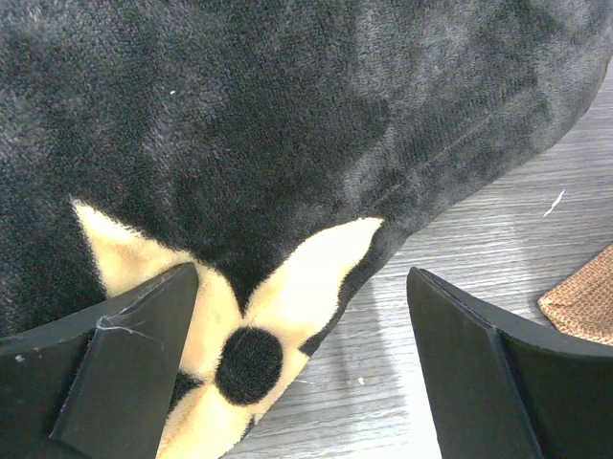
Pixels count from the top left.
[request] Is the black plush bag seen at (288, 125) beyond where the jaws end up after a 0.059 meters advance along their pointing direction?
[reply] no
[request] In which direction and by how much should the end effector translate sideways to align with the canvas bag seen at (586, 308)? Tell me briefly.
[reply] Something like 0.152 meters to the right.
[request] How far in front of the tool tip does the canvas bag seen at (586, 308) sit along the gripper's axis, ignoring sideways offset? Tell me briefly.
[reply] Roughly 0.013 meters ahead of the tips.
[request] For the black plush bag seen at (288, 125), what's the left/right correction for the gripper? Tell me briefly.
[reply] Roughly 0.004 meters to the left.
